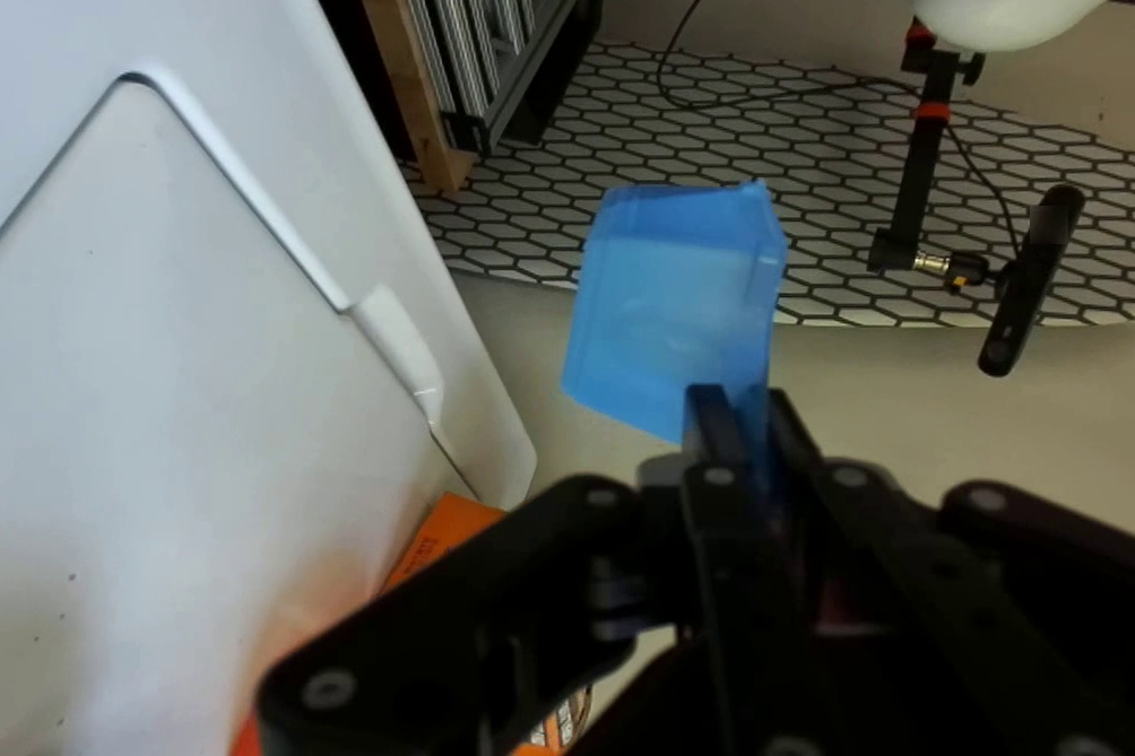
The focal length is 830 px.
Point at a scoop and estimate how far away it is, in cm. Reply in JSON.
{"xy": [674, 305], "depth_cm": 17.7}
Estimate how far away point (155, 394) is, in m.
0.32
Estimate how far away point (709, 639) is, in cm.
8.6
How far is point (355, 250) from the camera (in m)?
0.43
